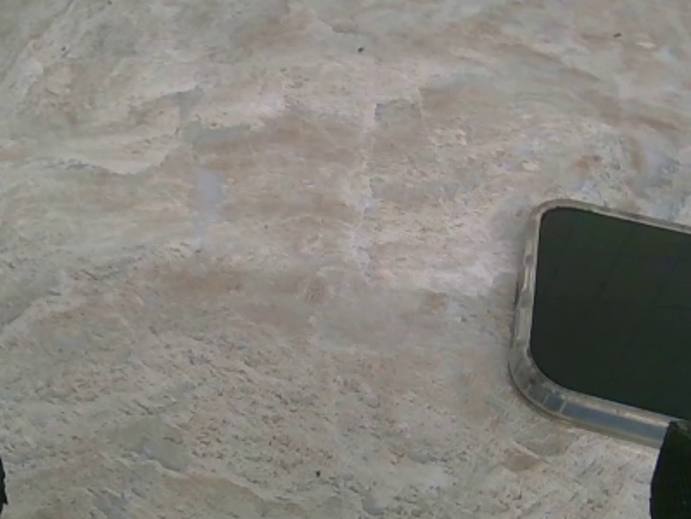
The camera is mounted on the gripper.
Along the camera's viewing axis, pixel (420, 353) is 7 inches out.
Seen from the camera, pixel (424, 6) lies at a depth of 13 inches.
Pixel (135, 279) has a depth from the camera of 7 inches.
From the camera's viewpoint, the farther of pixel (374, 262) and pixel (361, 68) is pixel (361, 68).
The z-distance from the camera to pixel (391, 229) is 8 inches.
From the lens, pixel (460, 40) is about 12 inches away.
Between pixel (135, 279) and pixel (361, 68), the distance is 5 inches.
